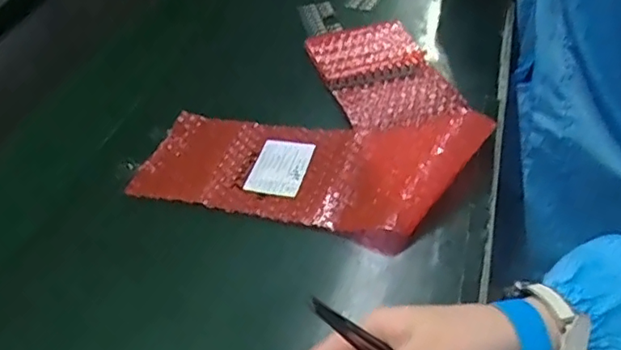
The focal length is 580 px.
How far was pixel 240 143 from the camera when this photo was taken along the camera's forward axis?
1.880 feet

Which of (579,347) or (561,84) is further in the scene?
(561,84)

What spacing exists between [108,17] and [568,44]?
2.394ft

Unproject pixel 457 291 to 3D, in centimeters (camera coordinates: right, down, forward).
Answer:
(11.0, 8.7, 43.3)

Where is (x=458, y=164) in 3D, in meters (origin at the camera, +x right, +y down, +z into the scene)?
(0.125, -0.009, 0.492)

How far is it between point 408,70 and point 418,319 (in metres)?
0.387

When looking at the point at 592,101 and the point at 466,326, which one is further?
the point at 592,101

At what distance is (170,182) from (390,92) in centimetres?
24.5

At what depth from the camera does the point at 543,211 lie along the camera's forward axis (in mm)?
790

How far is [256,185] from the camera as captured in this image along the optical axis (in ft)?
1.744

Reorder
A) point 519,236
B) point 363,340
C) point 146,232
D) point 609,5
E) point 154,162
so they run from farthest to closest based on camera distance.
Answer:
point 519,236
point 609,5
point 154,162
point 146,232
point 363,340

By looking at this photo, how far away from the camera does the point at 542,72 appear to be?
716 mm

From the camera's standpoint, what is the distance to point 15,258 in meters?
0.501

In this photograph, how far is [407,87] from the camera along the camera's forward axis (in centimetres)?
61.5

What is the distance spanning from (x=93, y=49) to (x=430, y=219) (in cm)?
74.8

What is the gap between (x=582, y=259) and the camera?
1.144 ft

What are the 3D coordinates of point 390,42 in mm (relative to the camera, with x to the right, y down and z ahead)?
(93, -153, 671)

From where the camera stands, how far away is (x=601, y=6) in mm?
667

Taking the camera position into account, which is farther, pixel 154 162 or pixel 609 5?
pixel 609 5

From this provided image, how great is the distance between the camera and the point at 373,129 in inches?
22.31

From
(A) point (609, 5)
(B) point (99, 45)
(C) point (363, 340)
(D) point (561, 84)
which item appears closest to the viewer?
(C) point (363, 340)

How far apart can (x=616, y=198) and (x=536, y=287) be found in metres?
0.507

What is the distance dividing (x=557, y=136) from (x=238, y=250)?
18.46 inches
